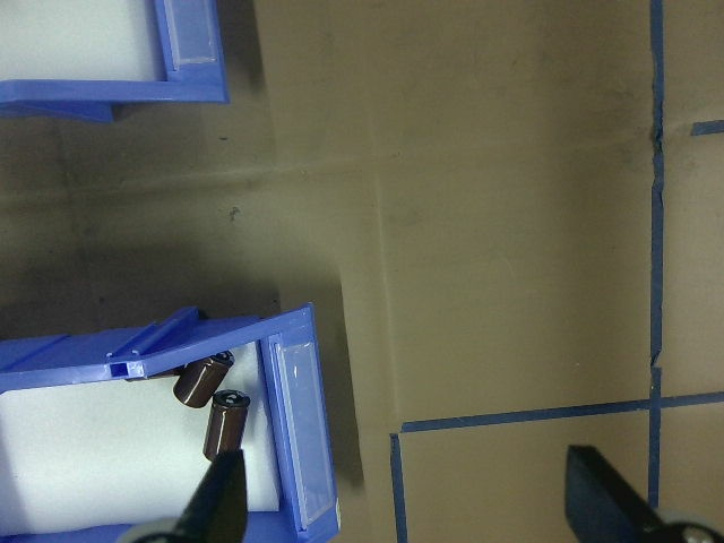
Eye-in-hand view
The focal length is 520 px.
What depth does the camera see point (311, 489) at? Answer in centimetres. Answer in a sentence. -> Seen from the camera, point (311, 489) lies at a depth of 39.3 cm.
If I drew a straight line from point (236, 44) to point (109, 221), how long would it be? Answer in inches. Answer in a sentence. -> The real-world distance between point (236, 44) and point (109, 221) is approximately 7.0 in.
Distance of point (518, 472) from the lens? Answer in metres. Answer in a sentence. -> Along the camera's viewing axis, point (518, 472) is 0.478 m out.
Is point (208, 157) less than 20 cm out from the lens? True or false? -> False
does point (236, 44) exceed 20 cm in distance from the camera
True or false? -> True
